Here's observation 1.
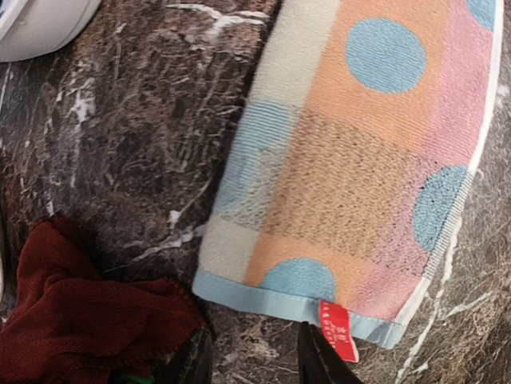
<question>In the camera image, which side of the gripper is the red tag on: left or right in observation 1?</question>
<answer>right</answer>
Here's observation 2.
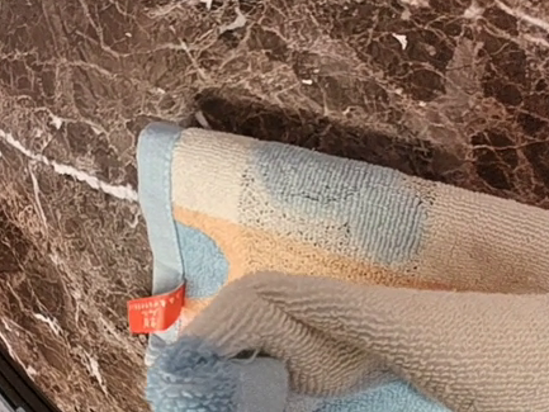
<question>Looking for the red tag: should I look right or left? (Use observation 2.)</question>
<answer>left</answer>
